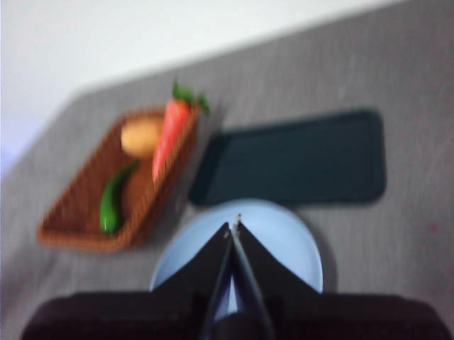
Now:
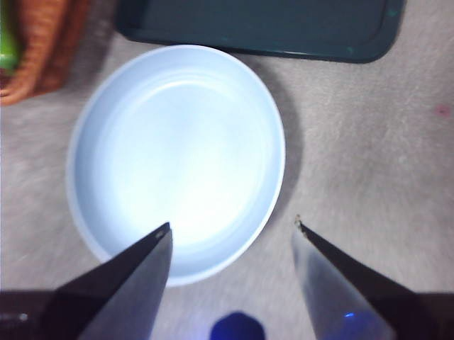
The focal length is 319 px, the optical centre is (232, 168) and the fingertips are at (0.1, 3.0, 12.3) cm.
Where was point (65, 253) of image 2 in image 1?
out of view
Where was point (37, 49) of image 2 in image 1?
[137, 215]
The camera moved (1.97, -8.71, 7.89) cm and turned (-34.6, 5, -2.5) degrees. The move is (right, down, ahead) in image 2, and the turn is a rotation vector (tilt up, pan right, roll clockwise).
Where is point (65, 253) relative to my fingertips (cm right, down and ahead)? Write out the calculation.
Match in image 1: out of view, so can't triangulate
Estimated depth ≈ 31.7 cm
Right of the camera ≈ -16.5 cm
Down from the camera ≈ 8.3 cm
Offset = (right, down, depth) − fingertips = (-16.5, 8.3, 31.7) − (0.1, 3.0, 12.3) = (-16.6, 5.3, 19.4) cm
Between the fingers? no
